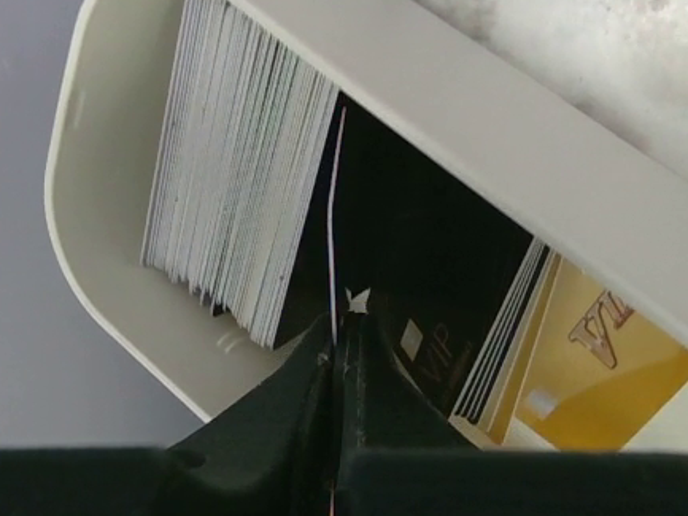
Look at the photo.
Input: What distance separates the spot at pixel (x=429, y=429) from the camera (cm)?
Output: Estimated at 8.4 cm.
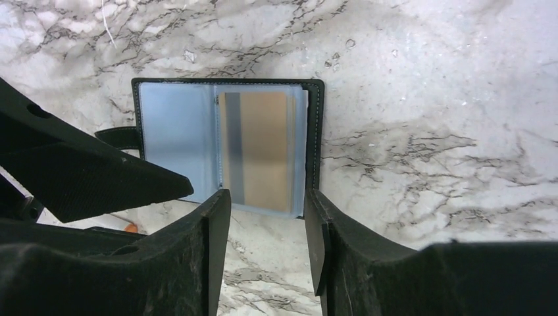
Input: What distance separates the spot at pixel (x=400, y=172) from the camera (cm)?
Output: Estimated at 19.6 cm.
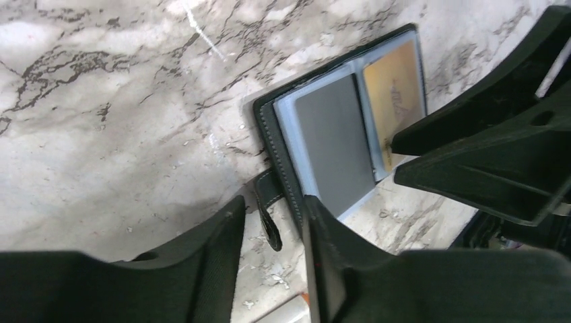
Input: What distance separates the spot at pixel (x=182, y=101) from the camera (cm)?
Output: Estimated at 13.8 cm.
